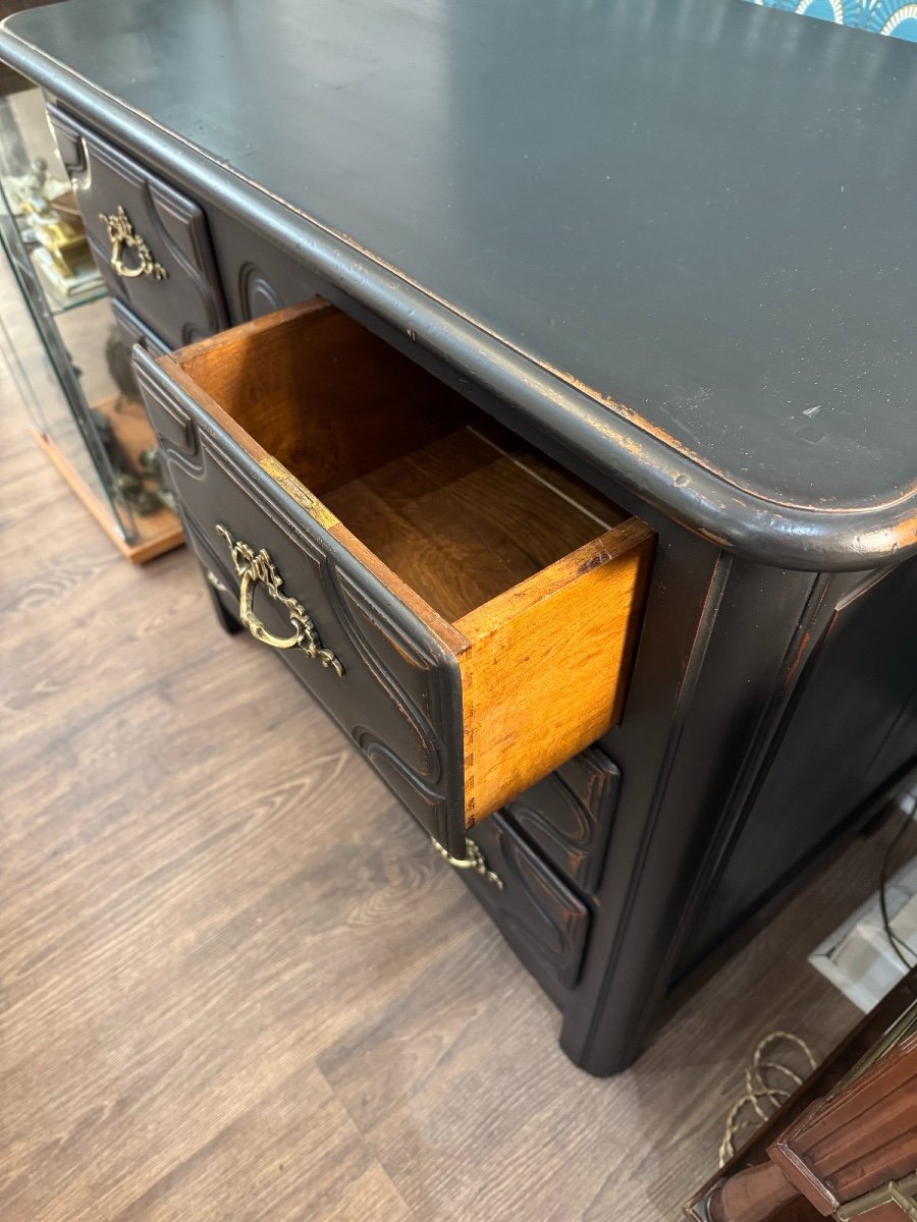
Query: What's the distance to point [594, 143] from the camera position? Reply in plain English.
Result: 0.925 m.
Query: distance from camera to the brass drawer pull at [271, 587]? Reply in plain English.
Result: Its depth is about 0.895 m.
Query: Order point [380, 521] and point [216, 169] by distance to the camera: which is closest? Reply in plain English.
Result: Should be point [216, 169].
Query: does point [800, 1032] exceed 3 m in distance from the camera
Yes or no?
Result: no
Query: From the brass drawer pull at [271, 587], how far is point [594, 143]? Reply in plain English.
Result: About 0.409 m, straight-line.
